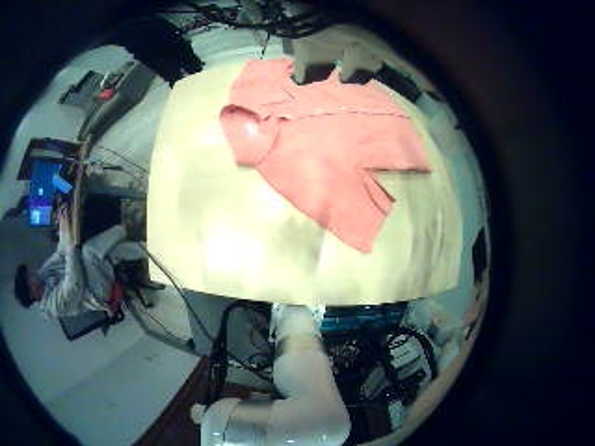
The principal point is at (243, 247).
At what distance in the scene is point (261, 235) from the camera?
0.938 feet

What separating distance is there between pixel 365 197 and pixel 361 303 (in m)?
0.24

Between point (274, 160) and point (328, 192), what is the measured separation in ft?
0.42

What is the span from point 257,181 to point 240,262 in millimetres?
179

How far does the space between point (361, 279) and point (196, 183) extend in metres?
0.44

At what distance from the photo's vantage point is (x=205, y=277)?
12.96 inches

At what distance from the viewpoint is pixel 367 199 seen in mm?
223

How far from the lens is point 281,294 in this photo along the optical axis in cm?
29.1

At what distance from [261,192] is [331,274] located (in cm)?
22.8

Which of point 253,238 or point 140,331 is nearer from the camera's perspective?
point 253,238

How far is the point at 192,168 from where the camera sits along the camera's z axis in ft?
1.00

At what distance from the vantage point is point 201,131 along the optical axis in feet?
0.94

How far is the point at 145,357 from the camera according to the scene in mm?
1037

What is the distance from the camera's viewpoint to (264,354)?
48.1 cm

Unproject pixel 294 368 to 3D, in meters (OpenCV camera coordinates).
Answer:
(0.067, 0.158, 0.136)

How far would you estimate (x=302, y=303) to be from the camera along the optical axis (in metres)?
0.28

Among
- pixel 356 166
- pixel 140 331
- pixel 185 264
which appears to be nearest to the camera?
pixel 356 166

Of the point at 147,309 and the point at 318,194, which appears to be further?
the point at 147,309

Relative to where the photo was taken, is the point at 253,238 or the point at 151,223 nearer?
the point at 253,238

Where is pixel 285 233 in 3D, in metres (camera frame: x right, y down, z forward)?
(0.085, -0.029, 0.274)

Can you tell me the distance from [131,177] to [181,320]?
5.874 ft

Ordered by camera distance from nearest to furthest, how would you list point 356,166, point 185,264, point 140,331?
point 356,166, point 185,264, point 140,331

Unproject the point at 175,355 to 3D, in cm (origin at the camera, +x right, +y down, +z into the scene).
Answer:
(-73.4, 118.6, 117.3)
